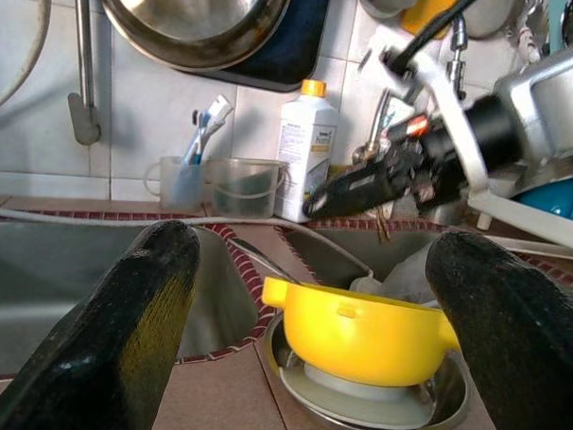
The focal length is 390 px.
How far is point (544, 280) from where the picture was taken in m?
0.07

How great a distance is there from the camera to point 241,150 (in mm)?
676

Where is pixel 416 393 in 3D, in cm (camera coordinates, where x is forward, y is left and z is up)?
(24.0, -8.3, -11.4)

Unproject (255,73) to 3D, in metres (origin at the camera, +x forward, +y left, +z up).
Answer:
(0.608, 0.050, 0.228)

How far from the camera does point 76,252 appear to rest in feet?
1.80

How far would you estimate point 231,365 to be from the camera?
0.28 m

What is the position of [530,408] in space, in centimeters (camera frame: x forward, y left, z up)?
(6.5, -4.2, -3.3)

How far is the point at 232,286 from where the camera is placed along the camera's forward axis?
1.590ft

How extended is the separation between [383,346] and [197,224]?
42.4 cm

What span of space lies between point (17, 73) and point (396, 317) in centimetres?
60.3

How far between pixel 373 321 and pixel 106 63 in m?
0.56

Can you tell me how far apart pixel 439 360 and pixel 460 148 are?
0.429ft

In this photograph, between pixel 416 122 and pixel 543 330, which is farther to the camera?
pixel 416 122

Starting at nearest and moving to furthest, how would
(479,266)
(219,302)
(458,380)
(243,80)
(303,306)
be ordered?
1. (479,266)
2. (303,306)
3. (458,380)
4. (219,302)
5. (243,80)

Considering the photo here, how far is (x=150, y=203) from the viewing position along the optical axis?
0.63m

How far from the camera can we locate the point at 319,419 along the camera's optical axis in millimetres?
230

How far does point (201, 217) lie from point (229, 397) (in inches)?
14.26

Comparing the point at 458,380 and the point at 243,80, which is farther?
the point at 243,80

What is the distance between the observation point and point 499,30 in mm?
748

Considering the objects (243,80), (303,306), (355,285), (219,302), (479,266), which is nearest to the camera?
(479,266)

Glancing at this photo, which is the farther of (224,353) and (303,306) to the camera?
(224,353)

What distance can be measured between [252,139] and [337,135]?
0.550 feet

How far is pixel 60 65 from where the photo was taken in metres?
0.55
